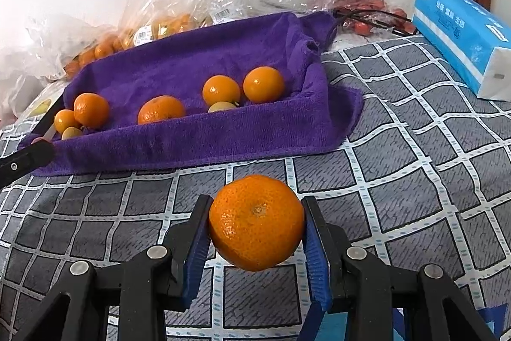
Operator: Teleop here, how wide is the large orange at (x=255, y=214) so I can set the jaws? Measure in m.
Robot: 0.038
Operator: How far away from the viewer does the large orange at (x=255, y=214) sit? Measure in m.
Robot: 0.096
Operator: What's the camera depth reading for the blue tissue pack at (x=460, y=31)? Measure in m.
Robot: 0.179
